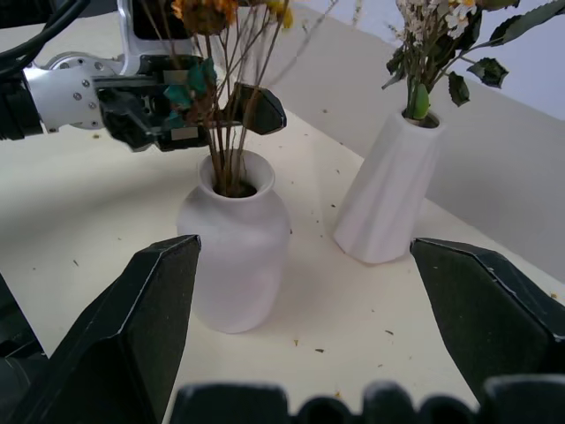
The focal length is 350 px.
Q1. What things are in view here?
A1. I can see pale vases, flowers with stems and leaves, a light tabletop, dark gripper fingers and part of another robot arm.

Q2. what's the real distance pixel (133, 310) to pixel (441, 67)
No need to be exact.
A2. 27 cm

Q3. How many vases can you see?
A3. There are two vases.

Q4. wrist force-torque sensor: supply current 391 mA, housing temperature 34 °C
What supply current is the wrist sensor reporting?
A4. 391 mA

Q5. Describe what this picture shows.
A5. A gripper's view of a light table with flowers standing in white vases, while another robot arm reaches in from the upper left among the stems.

